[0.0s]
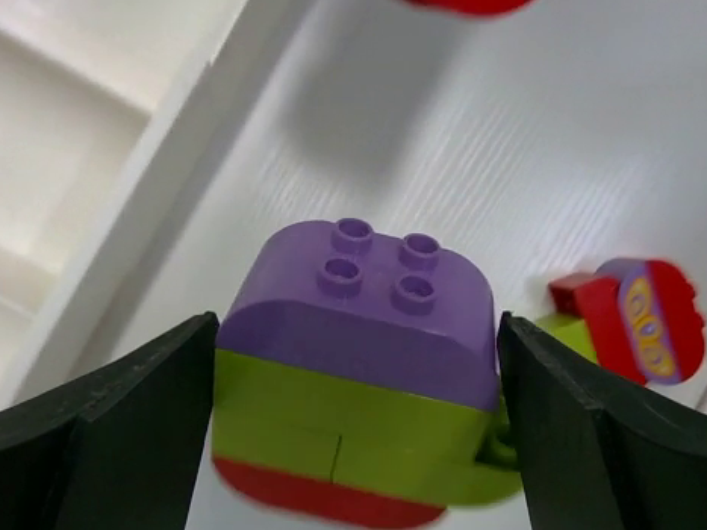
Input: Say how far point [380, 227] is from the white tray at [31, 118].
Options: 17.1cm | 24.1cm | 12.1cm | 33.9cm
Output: 17.1cm
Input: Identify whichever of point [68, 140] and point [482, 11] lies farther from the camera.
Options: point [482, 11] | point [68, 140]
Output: point [68, 140]
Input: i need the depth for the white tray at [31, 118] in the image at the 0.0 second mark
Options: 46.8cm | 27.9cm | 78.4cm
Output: 27.9cm
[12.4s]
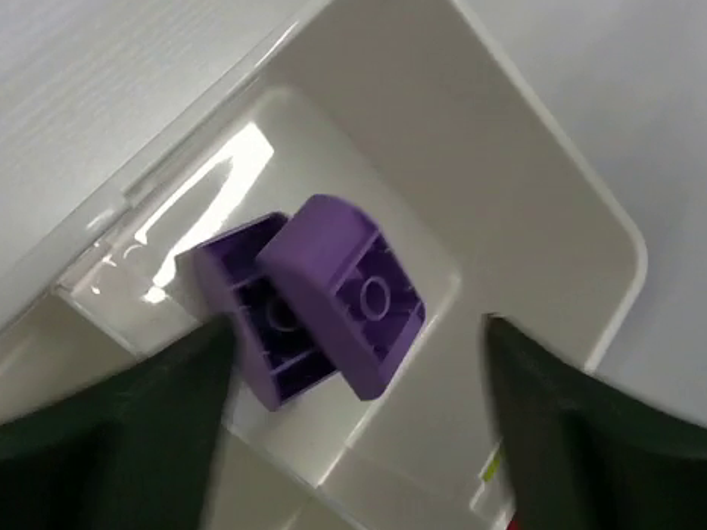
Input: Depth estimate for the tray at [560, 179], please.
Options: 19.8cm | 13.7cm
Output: 19.8cm
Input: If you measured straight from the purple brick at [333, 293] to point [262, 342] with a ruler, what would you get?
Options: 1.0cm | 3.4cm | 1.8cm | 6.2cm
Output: 3.4cm
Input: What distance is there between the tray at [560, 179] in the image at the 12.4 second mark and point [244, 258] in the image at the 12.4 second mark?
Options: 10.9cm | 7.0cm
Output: 10.9cm
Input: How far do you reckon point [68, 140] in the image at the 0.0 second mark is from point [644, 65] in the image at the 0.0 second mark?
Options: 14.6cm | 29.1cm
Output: 29.1cm
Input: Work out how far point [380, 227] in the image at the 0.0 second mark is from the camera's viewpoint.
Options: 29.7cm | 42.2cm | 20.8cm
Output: 29.7cm
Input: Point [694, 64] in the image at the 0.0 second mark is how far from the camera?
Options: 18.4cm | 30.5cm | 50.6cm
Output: 30.5cm
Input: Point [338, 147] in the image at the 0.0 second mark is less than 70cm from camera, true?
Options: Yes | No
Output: Yes
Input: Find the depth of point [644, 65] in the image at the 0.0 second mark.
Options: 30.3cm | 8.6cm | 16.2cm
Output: 30.3cm
